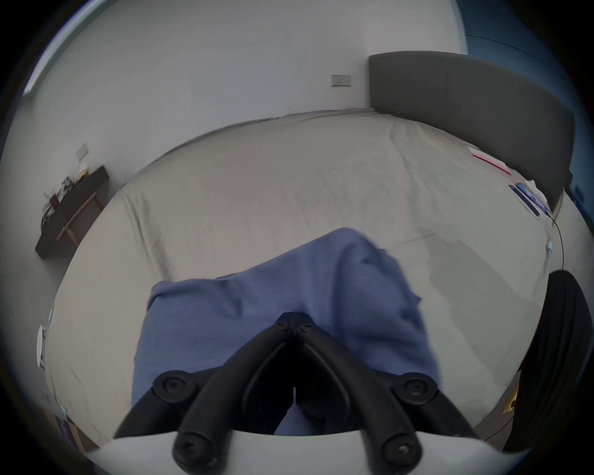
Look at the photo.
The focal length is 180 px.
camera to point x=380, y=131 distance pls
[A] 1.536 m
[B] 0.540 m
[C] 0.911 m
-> [B] 0.540 m
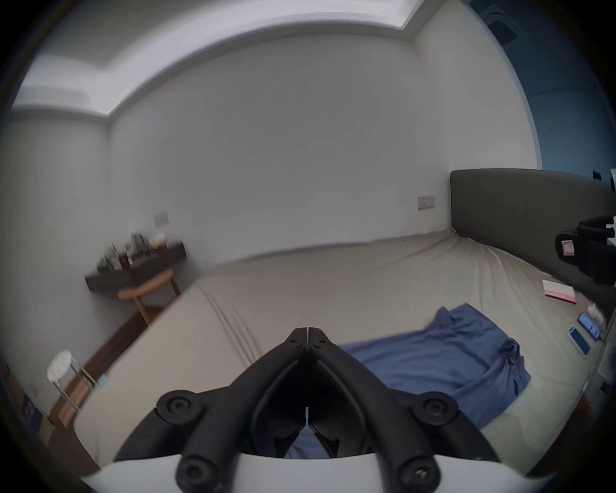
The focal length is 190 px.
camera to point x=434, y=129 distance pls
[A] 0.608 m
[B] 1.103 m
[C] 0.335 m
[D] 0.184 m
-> [B] 1.103 m
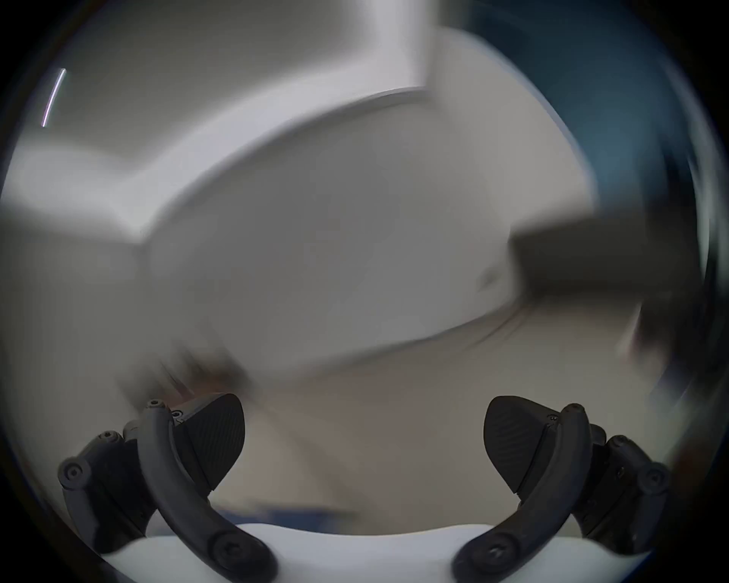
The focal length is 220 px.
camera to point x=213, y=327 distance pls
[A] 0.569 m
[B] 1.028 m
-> [A] 0.569 m
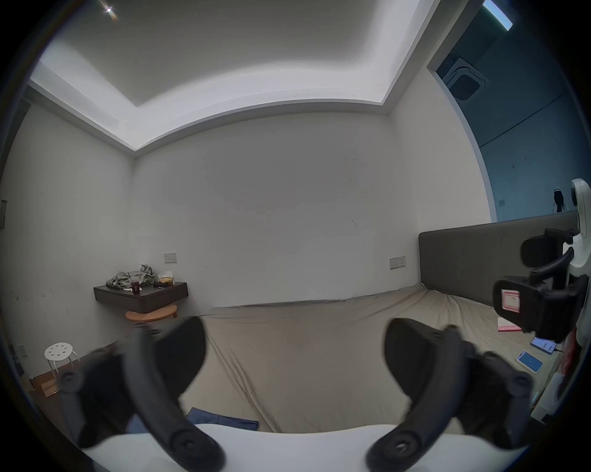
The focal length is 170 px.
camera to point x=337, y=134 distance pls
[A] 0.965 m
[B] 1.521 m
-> [B] 1.521 m
